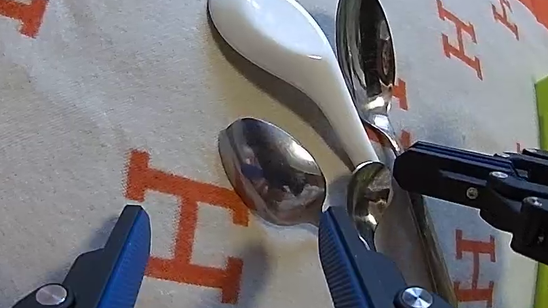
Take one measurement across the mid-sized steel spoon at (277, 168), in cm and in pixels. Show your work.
Actual span ≈ 2.9 cm
Edges: (242, 199), (302, 148)
Span in pixels = √((302 − 242)² + (199 − 148)²) = 79 px
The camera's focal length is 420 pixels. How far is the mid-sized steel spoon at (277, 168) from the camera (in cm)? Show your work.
Distance from the camera = focal length × actual span ÷ span in pixels = 420 × 2.9 ÷ 79 = 15.4 cm
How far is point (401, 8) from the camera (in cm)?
22.5
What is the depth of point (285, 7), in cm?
16.5
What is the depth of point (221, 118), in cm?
15.3
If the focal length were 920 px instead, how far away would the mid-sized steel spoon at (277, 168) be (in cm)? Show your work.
Distance from the camera = focal length × actual span ÷ span in pixels = 920 × 2.9 ÷ 79 = 33.8 cm
